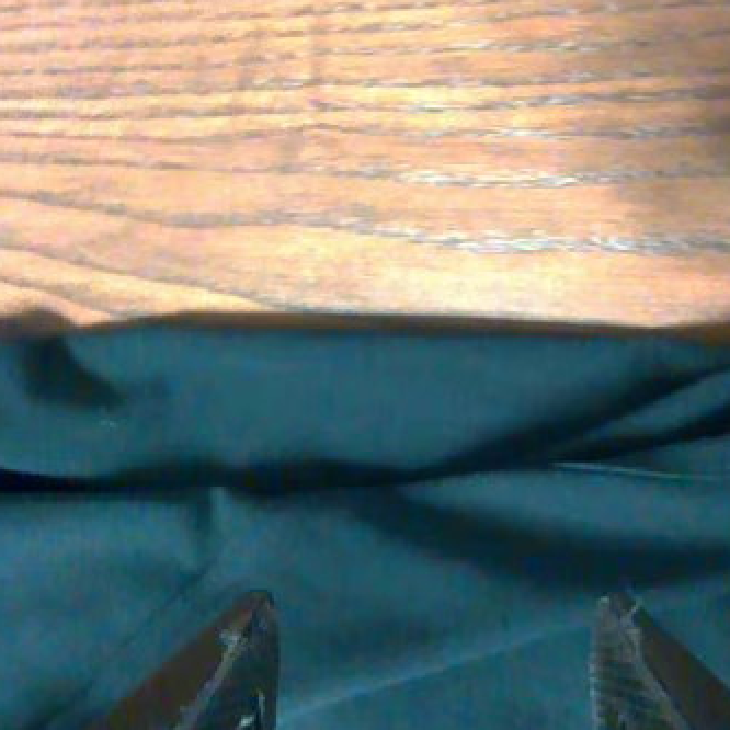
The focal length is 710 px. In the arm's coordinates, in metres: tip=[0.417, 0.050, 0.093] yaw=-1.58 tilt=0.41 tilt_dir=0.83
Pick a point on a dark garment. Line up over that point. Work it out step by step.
Dark garment: pixel (75, 485)
Going straight down, the gripper lands at: (553, 466)
Error right in the image ≈ -0.164 m
Error up in the image ≈ -0.023 m
Image right, in the arm's axes = (cos(yaw), sin(yaw)) = (cos(-1.58), sin(-1.58)) = (-0.009, -1.000)
Image up, in the arm's axes = (-sin(yaw), cos(yaw)) = (1.000, -0.009)
Move = error right × image right + error up × image up = -0.164 × (-0.009, -1.000) + (-0.023) × (1.000, -0.009) = (-0.022, 0.164) m
New position = tip + move = (0.417, 0.050) + (-0.022, 0.164) = (0.395, 0.214) m
Length of the move = √((-0.022)² + 0.164²) = 0.165 m
Lined up before the move (within 0.02 m)? 0.165 ≥ 0.02, so no
